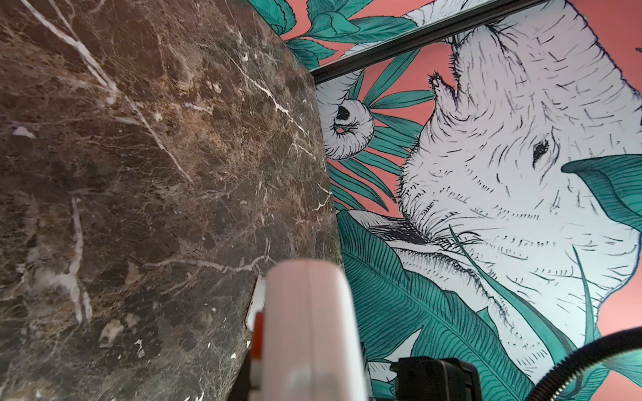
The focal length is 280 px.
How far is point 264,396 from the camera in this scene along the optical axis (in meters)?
0.060

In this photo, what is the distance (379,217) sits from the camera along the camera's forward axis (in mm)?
795

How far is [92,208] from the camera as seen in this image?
0.550ft

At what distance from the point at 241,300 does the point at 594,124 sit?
796 mm

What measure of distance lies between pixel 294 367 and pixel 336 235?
0.666 metres

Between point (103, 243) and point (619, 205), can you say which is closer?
point (103, 243)

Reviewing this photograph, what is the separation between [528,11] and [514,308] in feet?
2.098

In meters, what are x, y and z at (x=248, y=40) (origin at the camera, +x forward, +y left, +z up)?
(0.420, 0.113, 0.228)

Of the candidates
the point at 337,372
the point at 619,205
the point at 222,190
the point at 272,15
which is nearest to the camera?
the point at 337,372

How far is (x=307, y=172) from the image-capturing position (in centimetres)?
59.1

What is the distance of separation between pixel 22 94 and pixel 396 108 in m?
0.754

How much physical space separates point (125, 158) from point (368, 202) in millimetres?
666

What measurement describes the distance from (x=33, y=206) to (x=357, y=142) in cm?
73.4

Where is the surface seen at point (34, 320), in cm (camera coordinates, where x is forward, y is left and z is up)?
(13.1, 15.1, -6.0)

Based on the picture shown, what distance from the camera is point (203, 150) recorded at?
0.283 m

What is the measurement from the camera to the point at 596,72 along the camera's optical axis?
66.2cm

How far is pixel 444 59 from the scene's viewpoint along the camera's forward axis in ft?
2.439

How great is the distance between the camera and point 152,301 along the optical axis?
0.653 ft

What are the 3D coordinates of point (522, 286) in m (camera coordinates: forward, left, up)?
(0.707, -0.463, -0.188)

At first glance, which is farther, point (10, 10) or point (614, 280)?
point (614, 280)

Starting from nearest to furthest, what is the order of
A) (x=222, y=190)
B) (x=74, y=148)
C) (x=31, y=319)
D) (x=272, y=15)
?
(x=31, y=319), (x=74, y=148), (x=222, y=190), (x=272, y=15)

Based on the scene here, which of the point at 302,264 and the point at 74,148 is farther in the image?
the point at 74,148

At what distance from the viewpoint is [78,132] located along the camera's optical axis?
0.545ft
